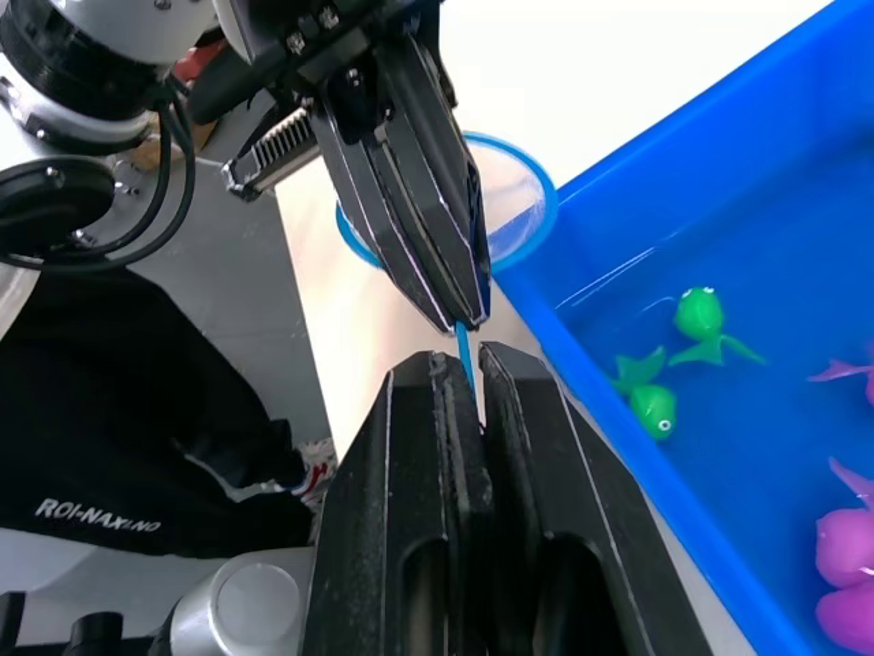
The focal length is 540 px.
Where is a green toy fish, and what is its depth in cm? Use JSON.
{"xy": [699, 317], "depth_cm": 21.5}
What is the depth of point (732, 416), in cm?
20.4
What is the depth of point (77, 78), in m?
0.211
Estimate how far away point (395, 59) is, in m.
0.138
